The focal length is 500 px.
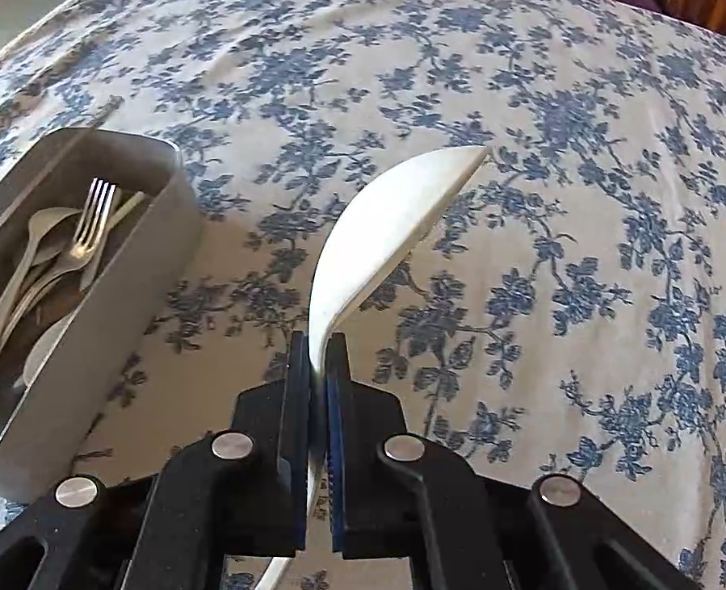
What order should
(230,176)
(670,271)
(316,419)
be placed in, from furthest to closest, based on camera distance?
(230,176) > (670,271) > (316,419)

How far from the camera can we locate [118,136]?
26.1 centimetres

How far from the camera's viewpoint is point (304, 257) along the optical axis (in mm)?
272

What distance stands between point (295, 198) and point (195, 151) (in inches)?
3.63

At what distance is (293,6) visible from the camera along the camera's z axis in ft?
1.482

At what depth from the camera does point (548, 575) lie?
60mm

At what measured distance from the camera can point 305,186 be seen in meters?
0.302

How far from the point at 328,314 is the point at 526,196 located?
22.2 centimetres

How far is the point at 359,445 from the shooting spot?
0.086m

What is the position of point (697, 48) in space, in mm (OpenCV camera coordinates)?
(384, -254, 413)

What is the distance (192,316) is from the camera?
9.92 inches

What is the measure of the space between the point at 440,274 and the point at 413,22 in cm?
29.5

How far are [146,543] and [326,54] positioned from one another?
16.19 inches

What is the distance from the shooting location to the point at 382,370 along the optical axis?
23.4cm

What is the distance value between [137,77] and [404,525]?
1.467 ft

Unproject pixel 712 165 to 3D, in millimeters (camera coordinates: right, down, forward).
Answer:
(276, -88, 309)

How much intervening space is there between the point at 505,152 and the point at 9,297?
324 mm

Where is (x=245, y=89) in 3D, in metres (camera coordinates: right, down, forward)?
(-0.093, -0.164, 0.366)

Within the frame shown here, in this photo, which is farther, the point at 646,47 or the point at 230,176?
the point at 646,47

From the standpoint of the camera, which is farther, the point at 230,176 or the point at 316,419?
the point at 230,176

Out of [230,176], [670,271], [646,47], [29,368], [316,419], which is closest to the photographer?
[316,419]

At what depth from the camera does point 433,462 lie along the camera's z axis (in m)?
0.079

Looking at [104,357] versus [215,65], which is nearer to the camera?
[104,357]
